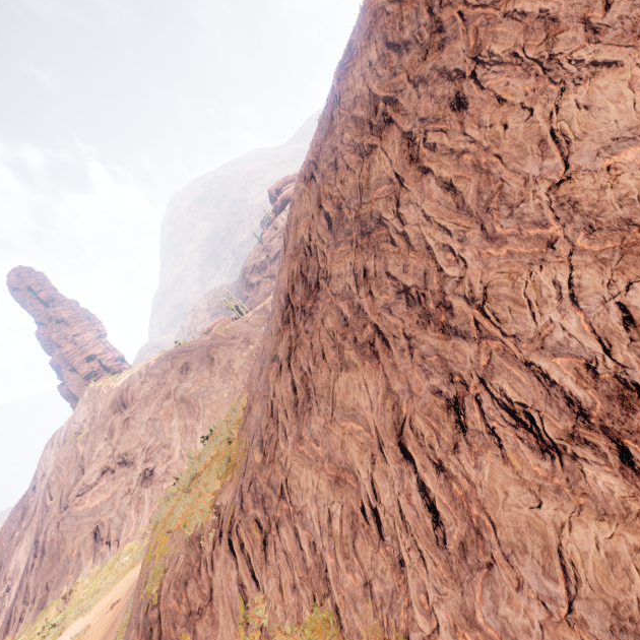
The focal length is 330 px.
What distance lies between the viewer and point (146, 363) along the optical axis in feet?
92.3

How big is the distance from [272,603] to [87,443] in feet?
93.2

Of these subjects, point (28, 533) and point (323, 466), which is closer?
point (323, 466)

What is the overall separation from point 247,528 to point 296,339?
3.65 meters

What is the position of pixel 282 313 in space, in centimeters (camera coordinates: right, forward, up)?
(-94, 823, 17)

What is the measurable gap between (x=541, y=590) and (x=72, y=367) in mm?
66730

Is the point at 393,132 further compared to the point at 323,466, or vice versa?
the point at 393,132

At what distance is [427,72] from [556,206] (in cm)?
323

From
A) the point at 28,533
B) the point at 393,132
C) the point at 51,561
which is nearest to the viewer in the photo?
the point at 393,132

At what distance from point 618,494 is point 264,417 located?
582 centimetres

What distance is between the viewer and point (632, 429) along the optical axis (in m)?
2.50

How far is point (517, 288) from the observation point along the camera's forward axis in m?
3.44

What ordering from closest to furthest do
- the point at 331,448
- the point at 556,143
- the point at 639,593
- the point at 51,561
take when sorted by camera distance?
1. the point at 639,593
2. the point at 556,143
3. the point at 331,448
4. the point at 51,561

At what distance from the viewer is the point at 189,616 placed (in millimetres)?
6023

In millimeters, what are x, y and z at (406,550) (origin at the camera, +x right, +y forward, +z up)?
(988, 3680, -2618)

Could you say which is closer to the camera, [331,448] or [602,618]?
[602,618]

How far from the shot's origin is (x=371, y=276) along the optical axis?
5391 millimetres

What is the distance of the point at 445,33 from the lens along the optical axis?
474cm

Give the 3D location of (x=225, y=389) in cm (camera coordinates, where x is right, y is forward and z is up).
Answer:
(-687, 2348, -504)

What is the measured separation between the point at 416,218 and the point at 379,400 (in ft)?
8.85

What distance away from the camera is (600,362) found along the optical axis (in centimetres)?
276

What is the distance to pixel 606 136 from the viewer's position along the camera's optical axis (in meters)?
3.06

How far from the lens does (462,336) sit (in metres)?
3.79
